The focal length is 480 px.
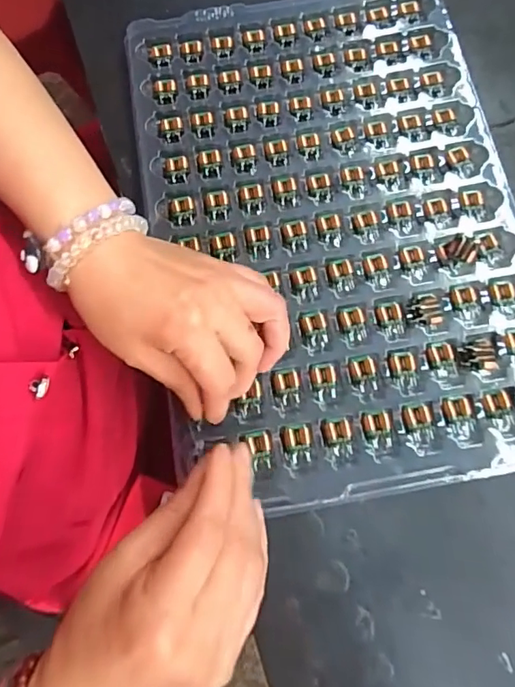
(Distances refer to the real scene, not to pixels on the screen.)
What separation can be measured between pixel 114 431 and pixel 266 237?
0.169 meters

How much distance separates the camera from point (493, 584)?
319 mm

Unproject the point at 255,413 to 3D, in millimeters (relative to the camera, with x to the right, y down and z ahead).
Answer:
(-3, 33, 311)

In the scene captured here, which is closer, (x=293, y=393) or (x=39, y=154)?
(x=39, y=154)

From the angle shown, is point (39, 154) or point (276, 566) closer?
point (39, 154)

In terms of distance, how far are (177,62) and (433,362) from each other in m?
0.269

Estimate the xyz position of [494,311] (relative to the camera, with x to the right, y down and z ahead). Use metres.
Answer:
(0.145, -0.028, 0.308)

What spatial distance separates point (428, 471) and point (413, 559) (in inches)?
1.95

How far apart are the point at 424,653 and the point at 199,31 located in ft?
1.333

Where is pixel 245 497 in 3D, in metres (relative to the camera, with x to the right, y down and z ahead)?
(-0.007, 0.067, 0.267)

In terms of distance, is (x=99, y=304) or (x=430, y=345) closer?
(x=99, y=304)

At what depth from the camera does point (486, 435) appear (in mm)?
302

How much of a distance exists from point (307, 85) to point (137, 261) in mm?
185

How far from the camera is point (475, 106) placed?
0.305 m

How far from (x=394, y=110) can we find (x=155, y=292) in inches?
8.43

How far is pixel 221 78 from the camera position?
312 mm

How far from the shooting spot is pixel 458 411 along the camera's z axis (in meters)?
0.309

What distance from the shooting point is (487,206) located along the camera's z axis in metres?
0.309

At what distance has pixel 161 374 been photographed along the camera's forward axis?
26.7cm

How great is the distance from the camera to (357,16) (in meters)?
0.309

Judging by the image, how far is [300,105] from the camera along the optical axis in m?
0.311
